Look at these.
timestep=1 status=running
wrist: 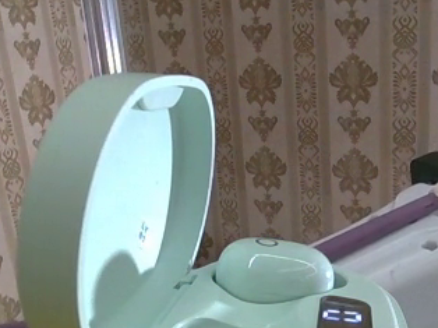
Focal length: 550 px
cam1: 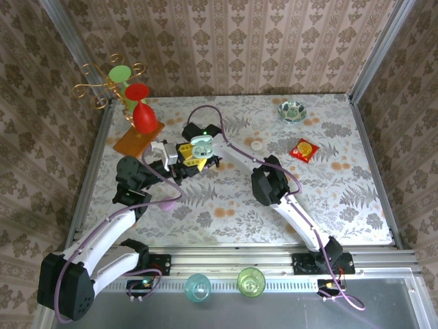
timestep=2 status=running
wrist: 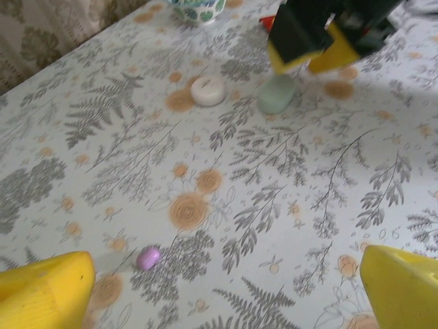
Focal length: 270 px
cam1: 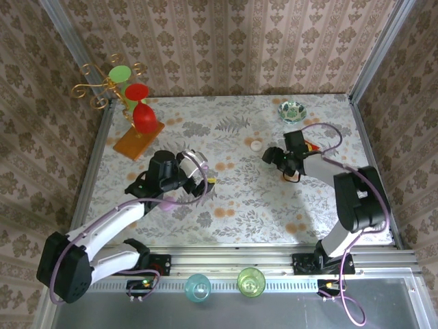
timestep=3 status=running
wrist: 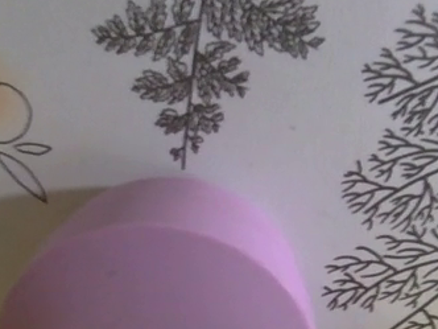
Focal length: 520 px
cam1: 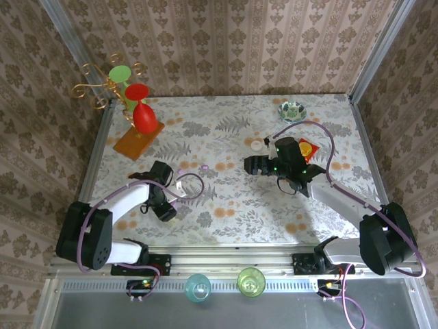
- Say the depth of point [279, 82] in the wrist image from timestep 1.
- about 80.3 centimeters
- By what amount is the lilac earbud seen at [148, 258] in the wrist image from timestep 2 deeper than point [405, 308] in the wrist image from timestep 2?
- about 18.2 centimeters
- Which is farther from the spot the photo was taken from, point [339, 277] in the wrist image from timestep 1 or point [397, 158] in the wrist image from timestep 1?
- point [397, 158] in the wrist image from timestep 1
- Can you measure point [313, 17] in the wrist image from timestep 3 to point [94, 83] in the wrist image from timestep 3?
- about 3.2 centimeters
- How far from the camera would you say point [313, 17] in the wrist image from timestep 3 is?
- about 7.1 centimeters
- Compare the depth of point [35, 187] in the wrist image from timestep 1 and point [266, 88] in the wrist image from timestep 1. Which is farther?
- point [266, 88] in the wrist image from timestep 1
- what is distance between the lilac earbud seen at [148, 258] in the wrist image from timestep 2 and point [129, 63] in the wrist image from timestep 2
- about 33.8 centimeters
